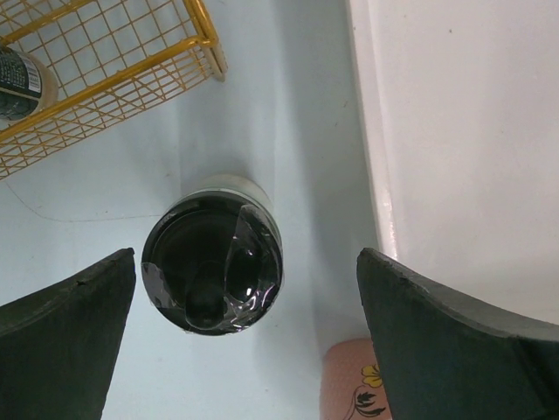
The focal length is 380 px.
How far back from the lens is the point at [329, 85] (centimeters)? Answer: About 25.5 cm
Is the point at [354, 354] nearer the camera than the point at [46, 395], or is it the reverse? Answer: The point at [46, 395]
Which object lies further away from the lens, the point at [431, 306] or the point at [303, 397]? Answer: The point at [303, 397]
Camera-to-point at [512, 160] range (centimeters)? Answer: About 27.2 cm
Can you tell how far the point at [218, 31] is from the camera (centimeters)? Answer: About 24.4 cm
